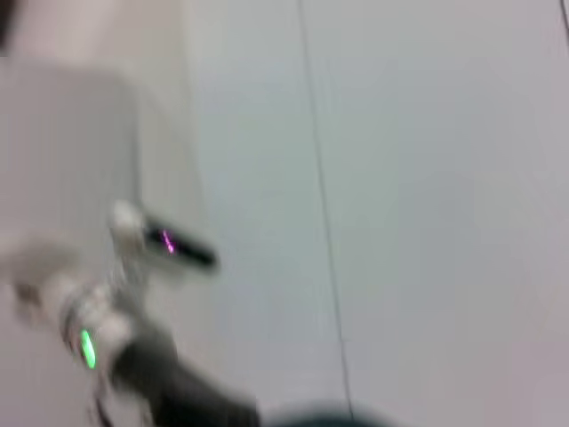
Q: Find the distance between the point at (376,221) and the camera. [inches] Number only.
A: 29.3
Q: Of the point at (177,214) and the point at (501,151), which one is farther from the camera?
A: point at (177,214)
Q: Is the separation between the point at (14,162) and the camera under 100 inches? Answer yes or no.
A: Yes.
Q: Depth reading at the point at (57,233) (inches)? Number only.
A: 53.4
Q: What depth would a depth sensor at the camera report for the point at (213,134) (inches)? Number only.
A: 43.1
